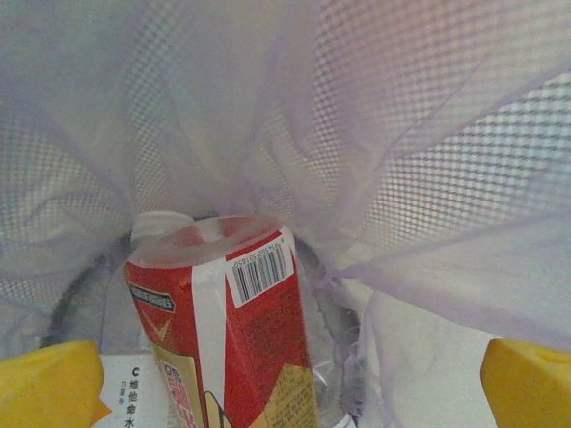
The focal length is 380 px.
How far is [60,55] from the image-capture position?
0.11 meters

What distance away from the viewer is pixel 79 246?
223 millimetres

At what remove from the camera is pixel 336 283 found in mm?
247

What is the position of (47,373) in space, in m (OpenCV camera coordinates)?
(-0.047, 0.031, 0.074)

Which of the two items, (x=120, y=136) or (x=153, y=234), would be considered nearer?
(x=120, y=136)

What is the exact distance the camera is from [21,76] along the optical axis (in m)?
0.11

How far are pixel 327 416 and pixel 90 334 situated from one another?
16.3 cm

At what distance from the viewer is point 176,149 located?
0.582 feet

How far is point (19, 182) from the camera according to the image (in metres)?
0.15

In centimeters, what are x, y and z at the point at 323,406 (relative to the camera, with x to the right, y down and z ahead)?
(2.6, 12.9, 25.1)

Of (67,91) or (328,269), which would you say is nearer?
(67,91)

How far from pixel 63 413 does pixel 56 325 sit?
185 mm

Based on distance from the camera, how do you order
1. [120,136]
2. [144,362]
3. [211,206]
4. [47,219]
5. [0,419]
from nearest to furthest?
[0,419] → [120,136] → [47,219] → [144,362] → [211,206]

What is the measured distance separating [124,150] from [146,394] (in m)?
0.13

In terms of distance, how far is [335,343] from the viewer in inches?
10.51

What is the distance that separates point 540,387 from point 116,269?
0.25m

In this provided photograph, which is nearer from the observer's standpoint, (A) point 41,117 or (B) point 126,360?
(A) point 41,117

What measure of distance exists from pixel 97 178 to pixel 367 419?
213mm

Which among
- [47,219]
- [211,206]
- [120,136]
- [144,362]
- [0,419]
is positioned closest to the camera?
[0,419]

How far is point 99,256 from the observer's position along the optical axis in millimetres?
252

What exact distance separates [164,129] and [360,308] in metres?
0.16

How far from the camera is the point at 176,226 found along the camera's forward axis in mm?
249

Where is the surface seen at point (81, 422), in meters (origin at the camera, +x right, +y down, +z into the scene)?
(-0.046, 0.047, 0.084)
